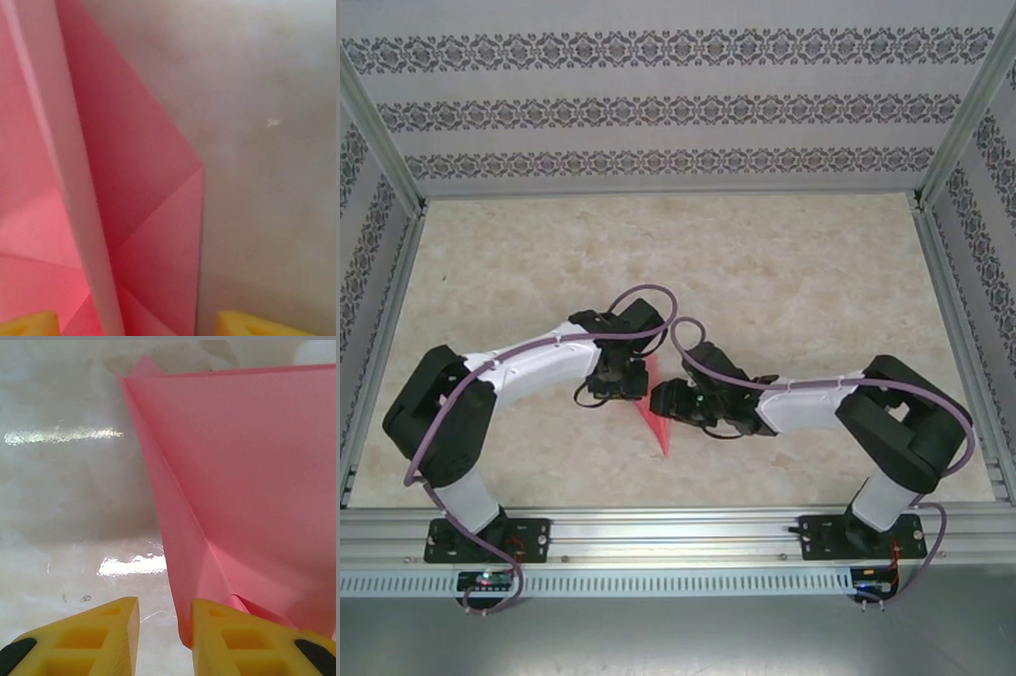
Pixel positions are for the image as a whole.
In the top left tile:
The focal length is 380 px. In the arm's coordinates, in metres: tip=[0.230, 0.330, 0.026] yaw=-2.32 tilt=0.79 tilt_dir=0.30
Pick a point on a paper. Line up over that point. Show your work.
Paper: pixel (116, 201)
Going straight down, the gripper lands at: (173, 310)
Gap right in the image ≈ -0.019 m
Gap up in the image ≈ 0.029 m
Image right, in the arm's axes = (cos(yaw), sin(yaw)) = (cos(-2.32), sin(-2.32)) = (-0.681, -0.732)
Image up, in the arm's axes = (-sin(yaw), cos(yaw)) = (0.732, -0.681)
Move = gap right × image right + gap up × image up = -0.019 × (-0.681, -0.732) + 0.029 × (0.732, -0.681) = (0.034, -0.006) m
Goal = tip + move = (0.230, 0.330) + (0.034, -0.006) = (0.264, 0.324) m
Distance to move = √(0.034² + (-0.006)²) = 0.035 m
Lined up to begin with (within 0.02 m)? 0.035 ≥ 0.02, so no
